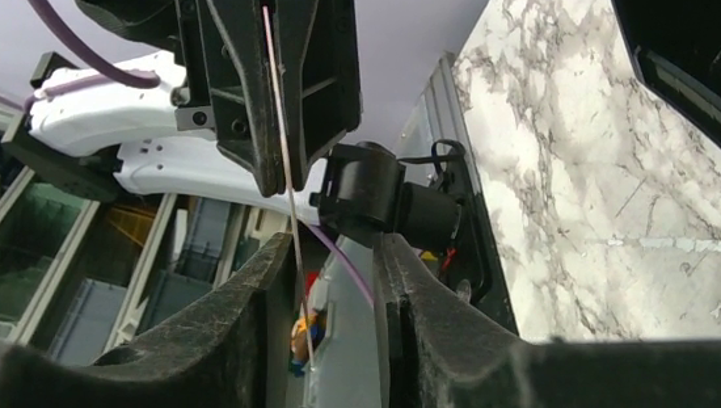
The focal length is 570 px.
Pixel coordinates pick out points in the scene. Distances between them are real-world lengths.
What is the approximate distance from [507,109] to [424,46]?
24.4 centimetres

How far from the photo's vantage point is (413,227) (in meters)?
0.546

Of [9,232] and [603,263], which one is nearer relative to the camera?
[603,263]

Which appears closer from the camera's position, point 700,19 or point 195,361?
point 195,361

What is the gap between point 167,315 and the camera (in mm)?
2416

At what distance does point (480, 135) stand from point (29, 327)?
85.41 inches

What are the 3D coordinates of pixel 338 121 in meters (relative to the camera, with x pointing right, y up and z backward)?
(-0.009, 0.035, -0.238)

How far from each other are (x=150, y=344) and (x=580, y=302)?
347mm

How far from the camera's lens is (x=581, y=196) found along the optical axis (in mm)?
403

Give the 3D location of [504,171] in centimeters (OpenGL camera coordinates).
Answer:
(13.2, 3.1, -52.2)

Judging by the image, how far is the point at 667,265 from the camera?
312mm

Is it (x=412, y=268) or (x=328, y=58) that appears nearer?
(x=412, y=268)

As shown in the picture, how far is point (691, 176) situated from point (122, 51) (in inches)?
27.51

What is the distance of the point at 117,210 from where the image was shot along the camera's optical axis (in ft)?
8.606

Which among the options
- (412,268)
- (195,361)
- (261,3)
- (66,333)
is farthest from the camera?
(66,333)

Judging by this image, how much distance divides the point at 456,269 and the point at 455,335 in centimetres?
47.6

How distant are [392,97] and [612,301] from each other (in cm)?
52.0

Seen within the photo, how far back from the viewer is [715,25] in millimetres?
295

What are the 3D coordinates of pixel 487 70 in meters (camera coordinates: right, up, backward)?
(0.140, 0.148, -0.622)

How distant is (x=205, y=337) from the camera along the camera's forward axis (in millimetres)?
80

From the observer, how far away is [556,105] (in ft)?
1.523

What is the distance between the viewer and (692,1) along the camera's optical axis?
0.289 metres

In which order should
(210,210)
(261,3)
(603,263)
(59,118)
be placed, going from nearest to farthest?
(261,3) < (603,263) < (59,118) < (210,210)
